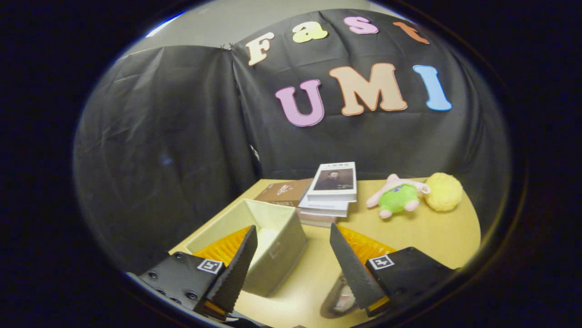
* **the brown book at pixel x=284, y=191 depth from viewpoint (millimetres):** 650
* **the surface at x=241, y=105 to the brown book at pixel x=284, y=191 straight line (millimetres):** 812
* **the surface at x=241, y=105 depth (from camera) (millimetres):** 966
* **measured depth of the surface at x=293, y=160 (millimetres):** 1051
* **3D distance between the surface at x=281, y=60 and the surface at x=293, y=160 (millimetres):** 808
* **sensor-to-surface at x=268, y=193 distance (millimetres):** 687
